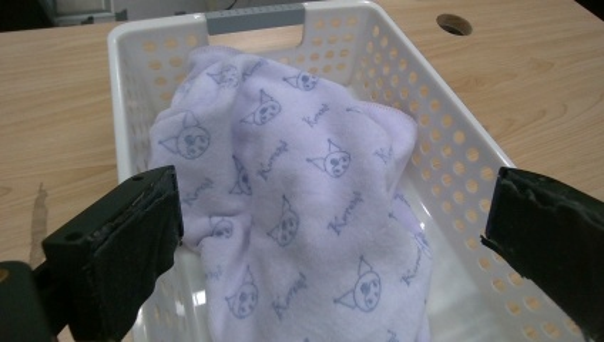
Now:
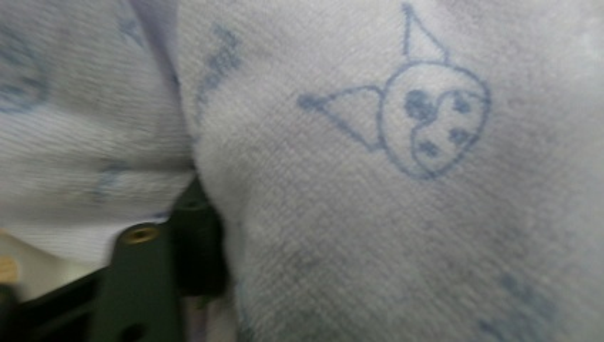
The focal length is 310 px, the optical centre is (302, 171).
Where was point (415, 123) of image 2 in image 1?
[334, 166]
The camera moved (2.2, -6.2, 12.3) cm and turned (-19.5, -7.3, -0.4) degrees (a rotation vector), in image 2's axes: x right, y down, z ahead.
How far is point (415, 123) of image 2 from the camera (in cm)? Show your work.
In image 1: (334, 166)
Lens distortion: small
Without the rotation = (334, 166) rotated by (19.5, 7.3, 0.4) degrees = (379, 54)
Disparity in y = 54 − 123 = -69 px
Pixels from centre = 54 − 171 = -117 px
Depth = (focal length × move down − pixels from centre × move ahead) ÷ disparity = (310 × (-6.2) − (-117) × 12.3) ÷ (-69) = (-1922 − (-1439.1)) ÷ (-69) = -482.9 ÷ (-69) = 7.0 cm
